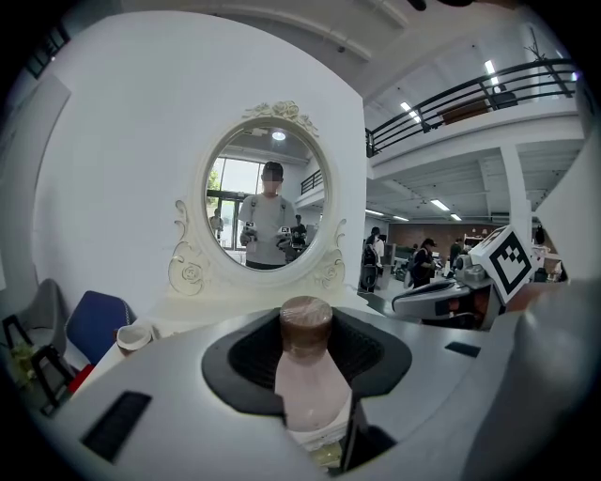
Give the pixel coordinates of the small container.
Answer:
[305,381]

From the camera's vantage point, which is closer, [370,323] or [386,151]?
[370,323]

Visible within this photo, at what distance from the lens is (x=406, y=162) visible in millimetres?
1961

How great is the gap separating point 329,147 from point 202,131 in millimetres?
475

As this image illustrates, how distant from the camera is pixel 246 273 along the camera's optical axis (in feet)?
1.487

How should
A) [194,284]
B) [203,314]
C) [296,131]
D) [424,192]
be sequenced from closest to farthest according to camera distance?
[203,314]
[194,284]
[296,131]
[424,192]

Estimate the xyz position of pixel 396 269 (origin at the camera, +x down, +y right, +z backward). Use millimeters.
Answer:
(1059, 3423, -4493)

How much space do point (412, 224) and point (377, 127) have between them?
149.41 inches

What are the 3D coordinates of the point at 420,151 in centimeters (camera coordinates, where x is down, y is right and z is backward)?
(-143.9, 193.5, -168.5)

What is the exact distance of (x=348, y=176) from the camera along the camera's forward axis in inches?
23.31

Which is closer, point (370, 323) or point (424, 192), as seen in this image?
point (370, 323)

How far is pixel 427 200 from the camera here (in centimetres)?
349.8

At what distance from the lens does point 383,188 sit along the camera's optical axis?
10.395ft

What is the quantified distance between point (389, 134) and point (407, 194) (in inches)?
69.55

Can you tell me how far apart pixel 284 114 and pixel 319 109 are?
0.634 ft

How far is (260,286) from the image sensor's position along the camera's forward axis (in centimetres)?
46.6

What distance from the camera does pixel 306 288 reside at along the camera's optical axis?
53.5 centimetres

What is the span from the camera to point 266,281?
47.3 centimetres
